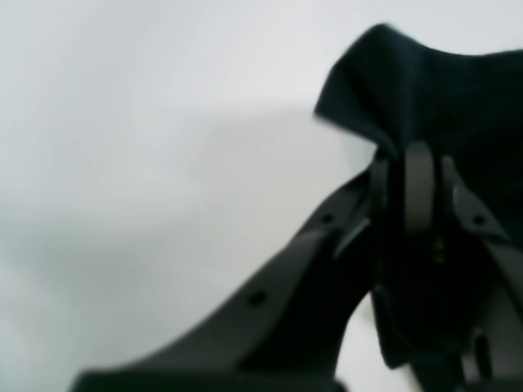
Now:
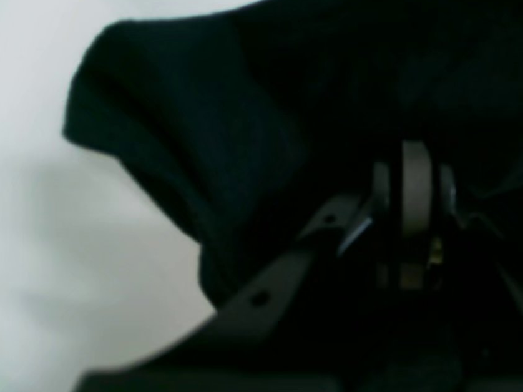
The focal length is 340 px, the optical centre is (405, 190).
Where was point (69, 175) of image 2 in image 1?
[227, 230]
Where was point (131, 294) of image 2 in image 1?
hidden
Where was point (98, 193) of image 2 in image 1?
[247, 250]
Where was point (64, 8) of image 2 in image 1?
[290, 117]
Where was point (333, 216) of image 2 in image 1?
on the gripper
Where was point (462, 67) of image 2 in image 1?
out of view
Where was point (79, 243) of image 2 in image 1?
[204, 289]
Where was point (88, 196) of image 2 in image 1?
[236, 251]
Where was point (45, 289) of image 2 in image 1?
[139, 325]
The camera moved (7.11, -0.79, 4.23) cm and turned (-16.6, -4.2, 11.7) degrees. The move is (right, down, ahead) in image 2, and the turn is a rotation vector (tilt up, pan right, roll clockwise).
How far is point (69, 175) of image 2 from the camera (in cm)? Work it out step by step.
Same point in image 1: (227, 230)
Lens distortion: too large to triangulate
Depth by eye ≈ 15.4 cm
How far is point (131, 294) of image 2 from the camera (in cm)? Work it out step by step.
Same point in image 1: hidden, so can't triangulate
Depth by eye ≈ 17.0 cm
